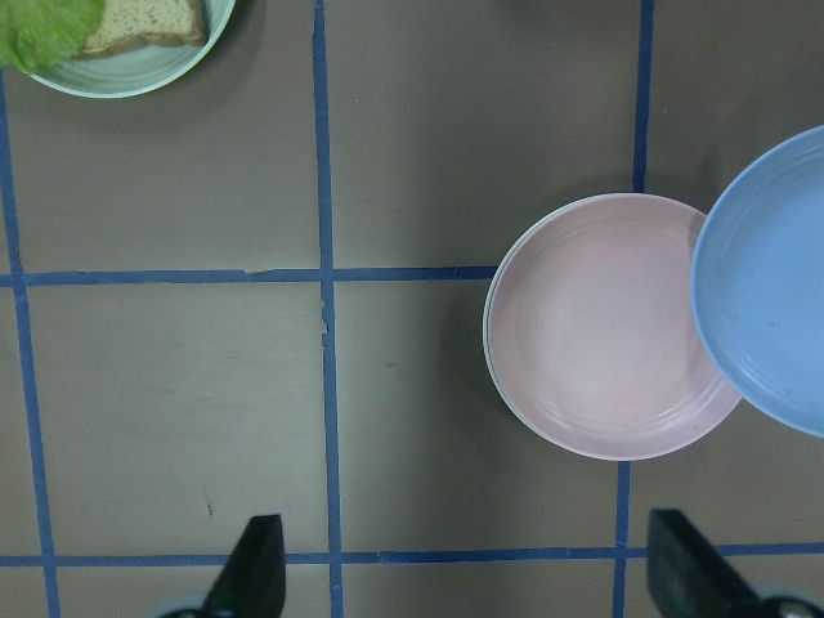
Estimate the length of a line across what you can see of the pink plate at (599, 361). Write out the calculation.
Physical size ≈ 20.5 cm
Opposite edges: (578, 201), (629, 458)
Apparent size = √((629 - 578)² + (458 - 201)²) = 262 px
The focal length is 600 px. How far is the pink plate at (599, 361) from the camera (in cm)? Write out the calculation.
Depth = focal length · physical size / apparent size = 600 · 20.5 / 262 = 46.9 cm
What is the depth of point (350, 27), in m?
0.44
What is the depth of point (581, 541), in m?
0.51
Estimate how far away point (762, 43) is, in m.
0.45
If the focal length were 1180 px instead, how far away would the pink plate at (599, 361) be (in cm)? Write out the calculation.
Depth = focal length · physical size / apparent size = 1180 · 20.5 / 262 = 92.3 cm
